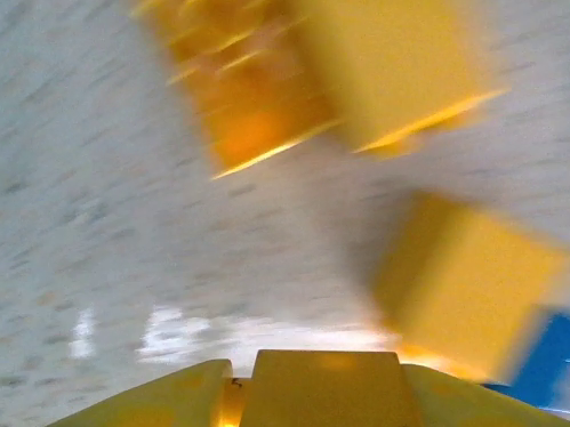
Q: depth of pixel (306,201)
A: Roughly 12.8cm
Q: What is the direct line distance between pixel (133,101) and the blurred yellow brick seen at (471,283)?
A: Roughly 9.8cm
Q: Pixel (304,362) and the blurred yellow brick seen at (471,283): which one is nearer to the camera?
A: Pixel (304,362)
